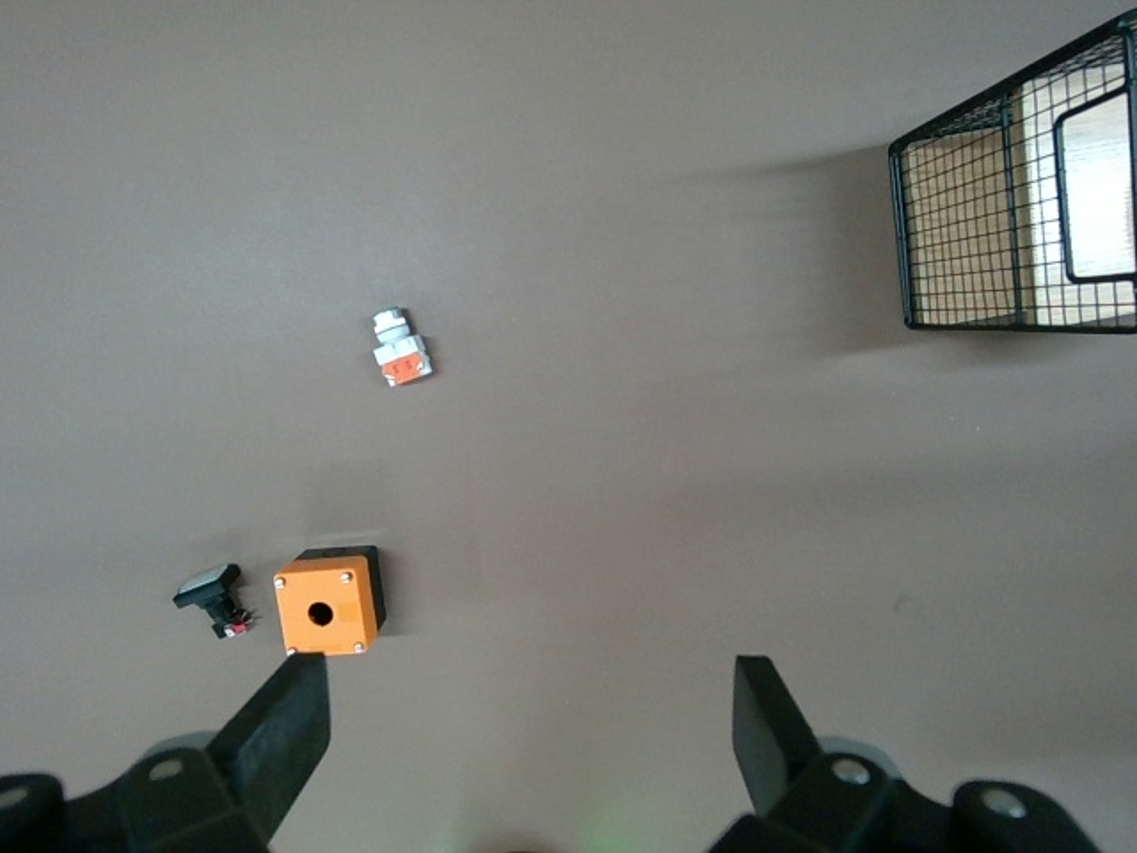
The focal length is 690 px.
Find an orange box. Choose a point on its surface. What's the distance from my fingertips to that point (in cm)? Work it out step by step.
Where the fingertips would meet: pixel (530, 694), depth ≈ 16.4 cm
Orange box: pixel (329, 590), depth ≈ 58.5 cm
Ahead = object depth - fingertip depth = 58.5 - 16.4 = 42.1 cm
Right of the fingertips ≈ -19.8 cm
Down from the fingertips ≈ 7.1 cm
Straight-line distance = √(ahead² + right² + down²) = √(42.1² + (-19.8)² + 7.1²) = 47.1 cm
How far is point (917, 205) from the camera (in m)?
0.564
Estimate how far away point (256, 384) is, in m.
0.614
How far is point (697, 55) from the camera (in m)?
0.567
